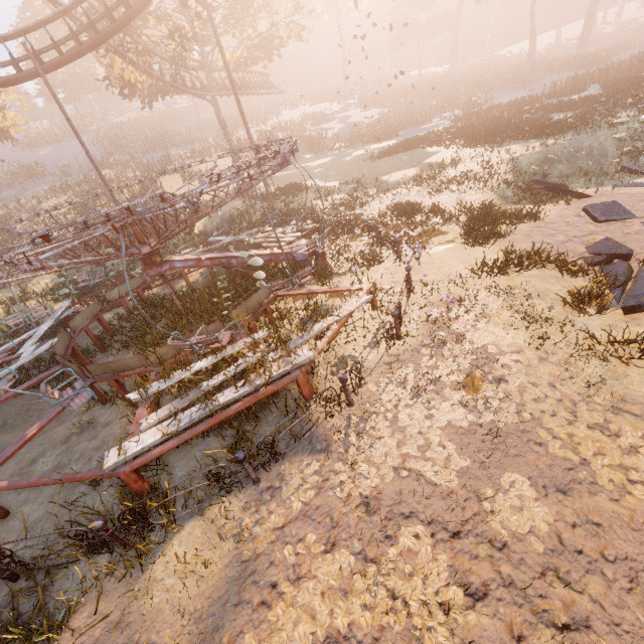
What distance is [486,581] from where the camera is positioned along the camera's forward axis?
3383mm

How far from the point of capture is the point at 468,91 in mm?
37281

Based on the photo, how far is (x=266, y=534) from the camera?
4.29 m

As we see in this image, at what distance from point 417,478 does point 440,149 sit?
21.0 metres

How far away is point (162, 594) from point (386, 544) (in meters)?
2.90

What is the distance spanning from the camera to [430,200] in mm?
14578

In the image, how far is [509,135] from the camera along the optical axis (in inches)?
679

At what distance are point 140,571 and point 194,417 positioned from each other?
2100 mm

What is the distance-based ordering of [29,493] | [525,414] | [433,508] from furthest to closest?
[29,493]
[525,414]
[433,508]

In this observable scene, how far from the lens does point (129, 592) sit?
4184 millimetres

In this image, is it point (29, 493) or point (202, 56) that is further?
point (202, 56)

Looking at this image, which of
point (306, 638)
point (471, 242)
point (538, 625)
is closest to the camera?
point (538, 625)

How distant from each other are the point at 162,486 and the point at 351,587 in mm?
3519

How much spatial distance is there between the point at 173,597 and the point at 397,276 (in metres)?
8.17

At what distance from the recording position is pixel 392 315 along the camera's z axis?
669 cm

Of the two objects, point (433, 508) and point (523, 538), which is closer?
point (523, 538)

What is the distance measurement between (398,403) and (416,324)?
233 centimetres

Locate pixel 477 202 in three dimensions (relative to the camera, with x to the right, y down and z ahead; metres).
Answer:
(6.05, -4.64, 12.52)

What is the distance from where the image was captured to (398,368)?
6.20m

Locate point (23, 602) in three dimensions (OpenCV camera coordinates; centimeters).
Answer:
(-426, 400, 459)

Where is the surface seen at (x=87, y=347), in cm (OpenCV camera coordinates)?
(-820, 90, 1124)

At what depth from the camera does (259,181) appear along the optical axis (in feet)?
23.7

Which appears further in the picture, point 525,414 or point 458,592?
point 525,414
